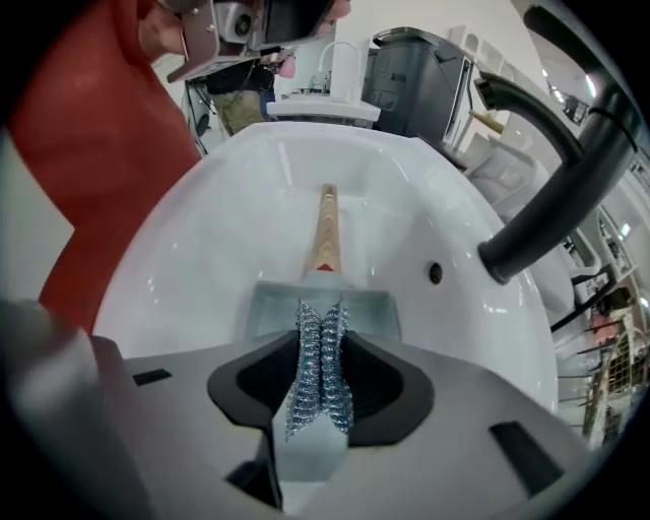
Q: Is the pan near (x=370, y=312) nearer the camera than the steel-wool scrubber near (x=315, y=365), or is it the reverse?
A: the steel-wool scrubber
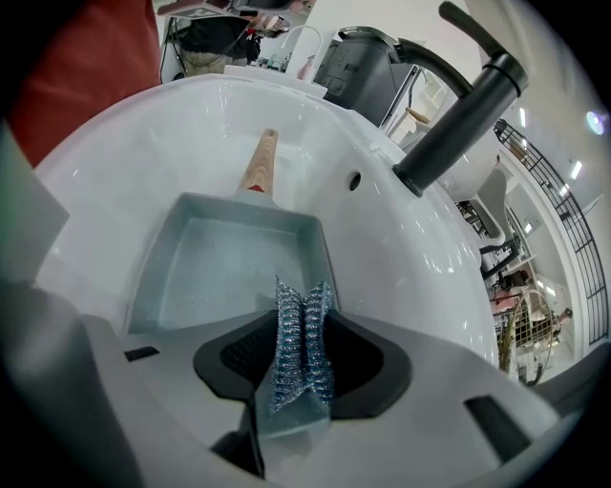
Q: Is the wooden handle near (x=259, y=165) nearer the camera than the square grey pan near (x=224, y=272), or is it the reverse?
A: the square grey pan
